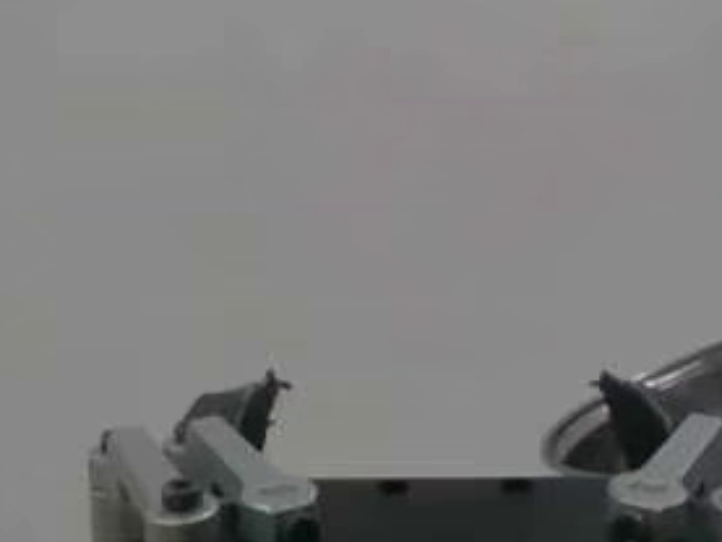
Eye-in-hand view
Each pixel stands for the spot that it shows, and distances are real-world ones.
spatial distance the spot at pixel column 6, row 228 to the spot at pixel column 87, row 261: 6.5 cm
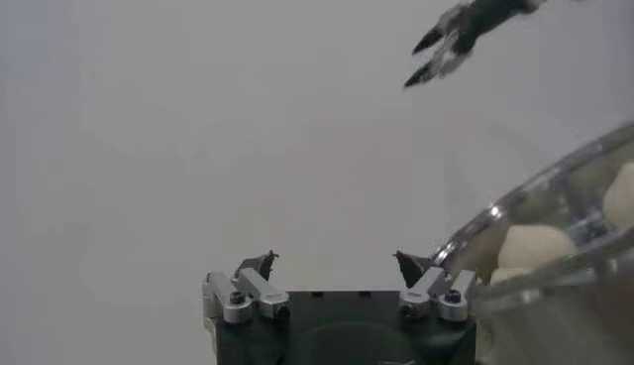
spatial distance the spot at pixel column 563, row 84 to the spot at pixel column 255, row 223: 67.6 cm
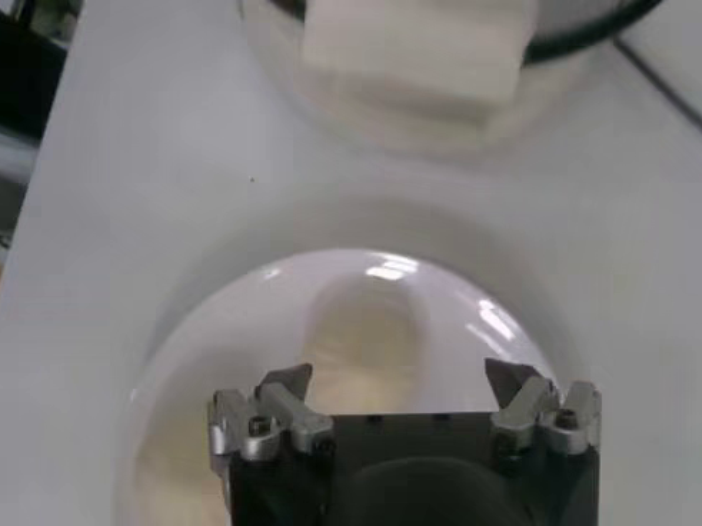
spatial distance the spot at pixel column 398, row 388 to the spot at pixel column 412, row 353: 2.7 cm
